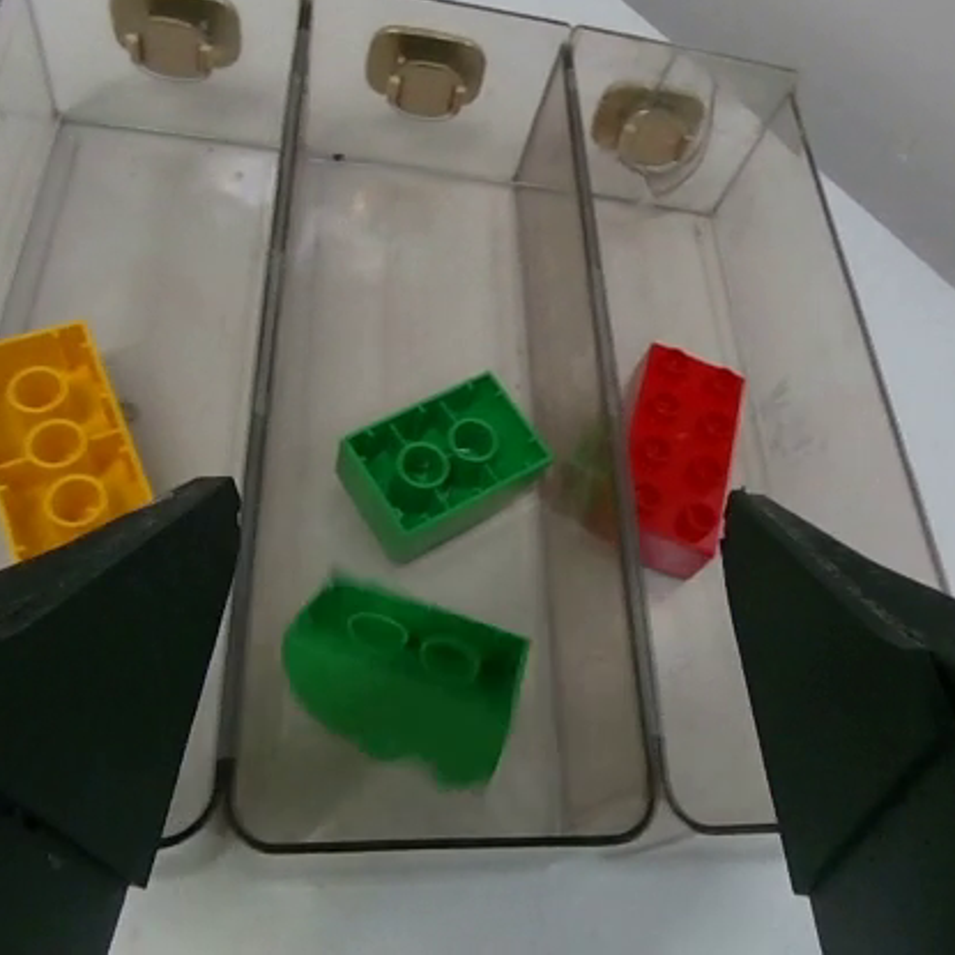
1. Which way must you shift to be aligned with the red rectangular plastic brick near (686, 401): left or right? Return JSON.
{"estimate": "right"}
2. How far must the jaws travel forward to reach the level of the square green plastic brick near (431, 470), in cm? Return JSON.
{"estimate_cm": 5.8}
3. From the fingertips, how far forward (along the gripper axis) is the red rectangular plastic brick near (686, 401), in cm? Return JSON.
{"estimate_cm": 9.3}
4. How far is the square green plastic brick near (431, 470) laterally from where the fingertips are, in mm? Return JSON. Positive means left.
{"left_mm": 15}
